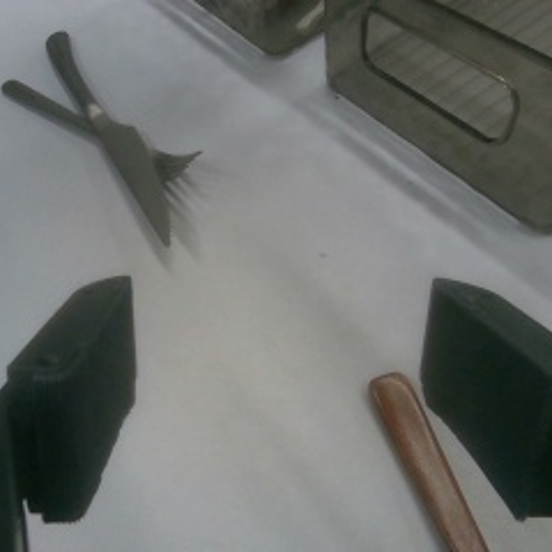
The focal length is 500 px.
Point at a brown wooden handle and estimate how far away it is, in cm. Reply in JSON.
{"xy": [424, 461], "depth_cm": 17.4}
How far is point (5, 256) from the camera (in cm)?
26.6
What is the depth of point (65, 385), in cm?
6.6
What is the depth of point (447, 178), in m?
0.241
